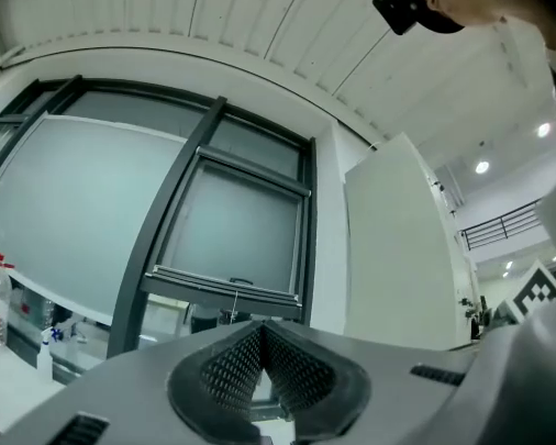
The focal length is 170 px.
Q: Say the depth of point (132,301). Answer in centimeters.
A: 48.7 centimetres
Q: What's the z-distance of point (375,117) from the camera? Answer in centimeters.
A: 158.7 centimetres
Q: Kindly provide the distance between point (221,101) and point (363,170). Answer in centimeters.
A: 122.2 centimetres
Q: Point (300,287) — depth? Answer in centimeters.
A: 91.0 centimetres
